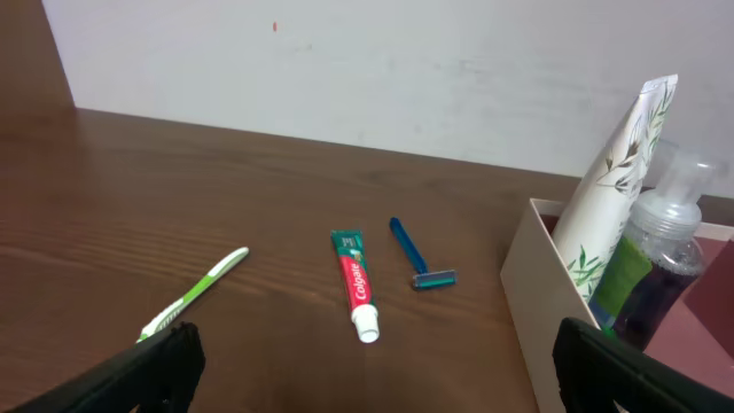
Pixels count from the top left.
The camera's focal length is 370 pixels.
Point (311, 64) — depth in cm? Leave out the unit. 56.5
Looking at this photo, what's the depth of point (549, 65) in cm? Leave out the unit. 53.0
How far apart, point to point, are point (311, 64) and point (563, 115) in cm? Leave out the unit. 39.2
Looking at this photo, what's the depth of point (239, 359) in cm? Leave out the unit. 26.9
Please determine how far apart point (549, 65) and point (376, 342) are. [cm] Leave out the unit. 46.4
